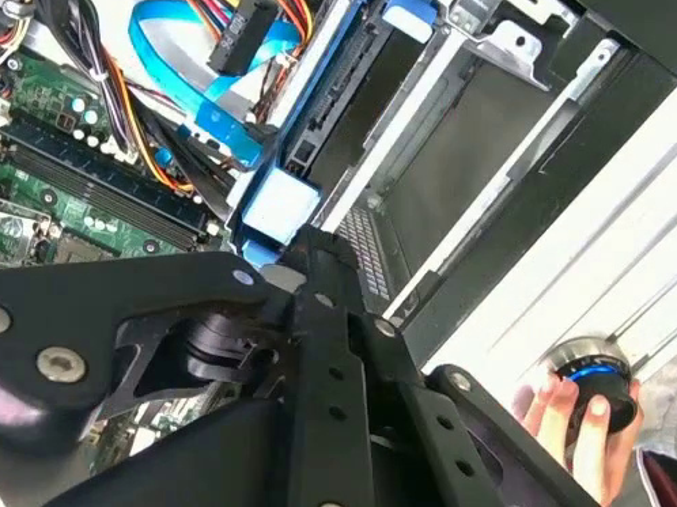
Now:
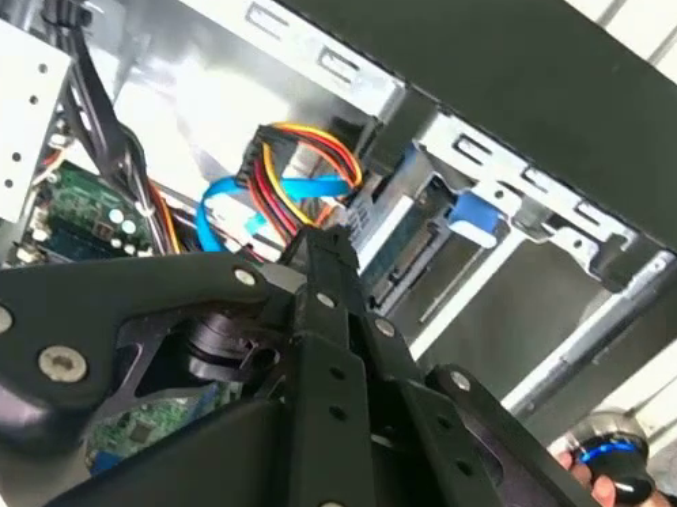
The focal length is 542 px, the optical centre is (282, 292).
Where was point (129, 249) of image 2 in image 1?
[92, 141]
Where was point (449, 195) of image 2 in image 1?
out of view
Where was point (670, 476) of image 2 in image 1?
[663, 433]
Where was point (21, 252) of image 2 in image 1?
out of view
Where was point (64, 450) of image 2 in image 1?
on the gripper
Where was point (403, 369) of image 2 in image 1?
on the gripper
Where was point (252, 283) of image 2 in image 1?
on the gripper
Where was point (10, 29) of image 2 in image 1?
out of view
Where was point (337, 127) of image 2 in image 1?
hidden
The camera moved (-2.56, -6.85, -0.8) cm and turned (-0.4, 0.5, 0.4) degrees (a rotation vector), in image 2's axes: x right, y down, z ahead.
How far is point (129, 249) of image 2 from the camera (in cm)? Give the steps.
Match in image 1: (92, 141)
Lens distortion: small
Corrected for the turn = (92, 141) rotated by (0.4, -0.5, -0.4) degrees = (85, 138)
Shift in y = 138 − 249 = -111 px
Pixels from centre = 138 − 292 = -154 px
Depth = (focal length × move down − pixels from centre × move ahead) / shift = (542 × (-6.85) − (-154) × (-0.8)) / (-111) = (-3712.7 − 123.2) / (-111) = -3835.9 / (-111) = 34.6 cm
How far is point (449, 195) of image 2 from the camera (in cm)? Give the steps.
Match in image 1: out of view, so can't triangulate
Depth ≈ 18.9 cm
